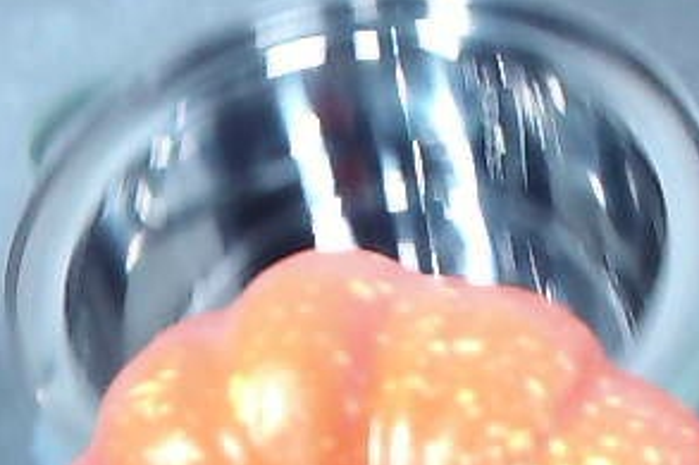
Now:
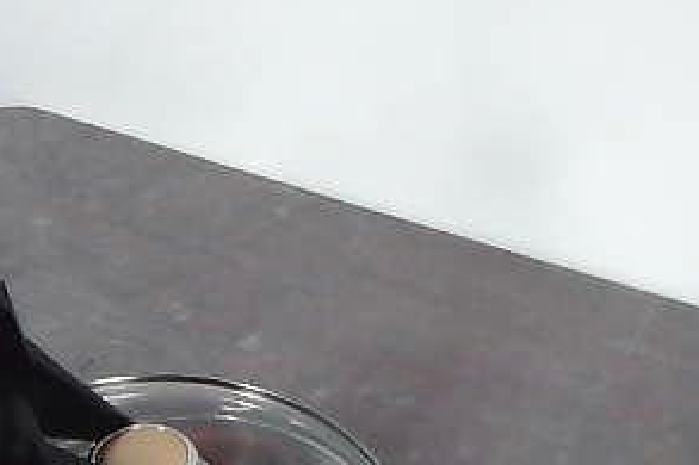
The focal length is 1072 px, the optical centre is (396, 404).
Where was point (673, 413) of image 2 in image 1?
out of view
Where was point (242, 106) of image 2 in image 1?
out of view
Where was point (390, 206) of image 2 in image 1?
out of view
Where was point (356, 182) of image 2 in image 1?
out of view
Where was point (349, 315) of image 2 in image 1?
out of view
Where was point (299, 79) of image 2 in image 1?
out of view
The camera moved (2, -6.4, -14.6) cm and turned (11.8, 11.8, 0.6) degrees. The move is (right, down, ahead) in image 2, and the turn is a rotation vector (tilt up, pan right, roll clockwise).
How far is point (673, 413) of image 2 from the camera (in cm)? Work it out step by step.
Same point in image 1: out of view, so can't triangulate
Depth by eye ≈ 75.5 cm
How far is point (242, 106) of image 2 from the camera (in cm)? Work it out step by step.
Same point in image 1: out of view, so can't triangulate
Depth by eye ≈ 94.1 cm
